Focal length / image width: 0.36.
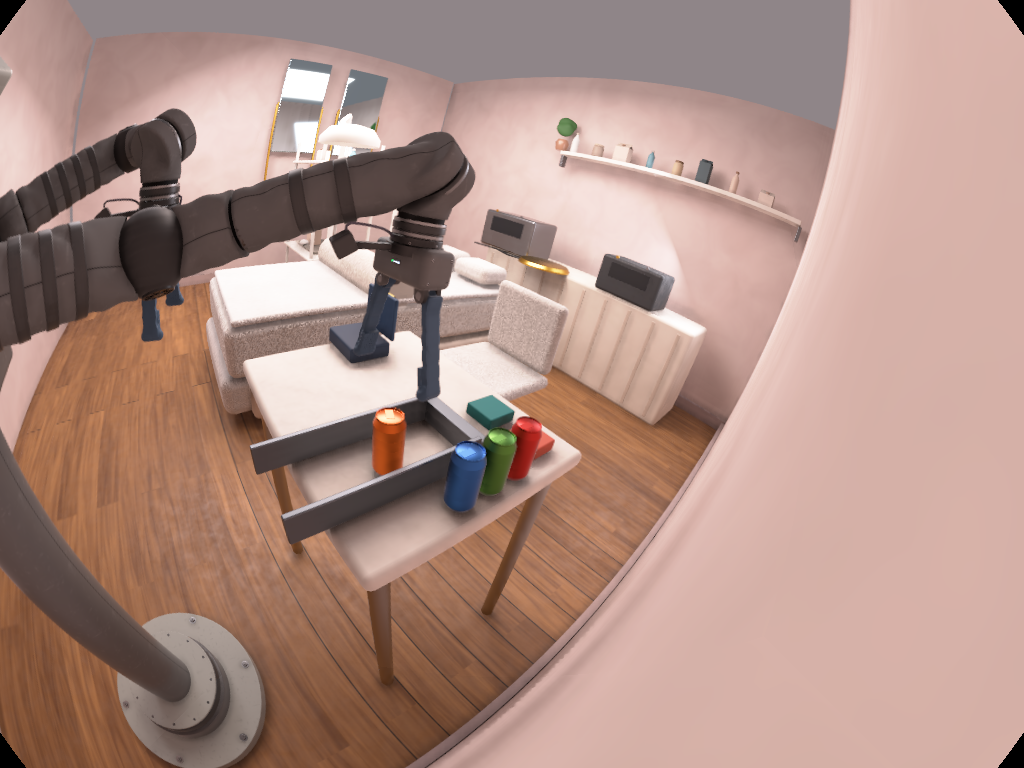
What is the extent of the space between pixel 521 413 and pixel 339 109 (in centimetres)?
438.2

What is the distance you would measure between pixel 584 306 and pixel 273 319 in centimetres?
217.7

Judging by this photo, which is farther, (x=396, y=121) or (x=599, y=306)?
(x=396, y=121)

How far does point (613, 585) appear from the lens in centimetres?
128.0

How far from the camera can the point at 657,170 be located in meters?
2.577

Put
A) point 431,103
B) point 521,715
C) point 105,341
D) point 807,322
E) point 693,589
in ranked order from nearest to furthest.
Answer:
point 693,589
point 807,322
point 521,715
point 105,341
point 431,103

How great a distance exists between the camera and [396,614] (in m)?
1.078

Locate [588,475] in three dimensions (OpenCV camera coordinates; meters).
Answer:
(0.428, 0.512, 2.018)

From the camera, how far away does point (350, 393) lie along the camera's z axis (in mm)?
795

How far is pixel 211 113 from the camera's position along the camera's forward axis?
216.5 cm

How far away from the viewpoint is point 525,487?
682mm

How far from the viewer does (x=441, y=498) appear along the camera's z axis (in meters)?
0.605

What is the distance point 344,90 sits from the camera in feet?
10.075

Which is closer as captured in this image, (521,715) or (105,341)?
(521,715)

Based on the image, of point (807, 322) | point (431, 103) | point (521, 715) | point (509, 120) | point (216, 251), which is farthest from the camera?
point (431, 103)

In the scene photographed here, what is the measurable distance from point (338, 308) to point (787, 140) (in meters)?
3.439

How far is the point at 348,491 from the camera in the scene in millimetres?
488

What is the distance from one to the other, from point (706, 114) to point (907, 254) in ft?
11.762

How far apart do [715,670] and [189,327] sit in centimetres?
350.9

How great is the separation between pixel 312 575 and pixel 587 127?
4.074 meters

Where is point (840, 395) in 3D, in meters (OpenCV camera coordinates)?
(0.071, 0.002, 0.059)

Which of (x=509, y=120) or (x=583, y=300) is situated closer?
(x=583, y=300)

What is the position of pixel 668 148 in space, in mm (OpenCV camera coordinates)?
(1377, -2072, 2631)
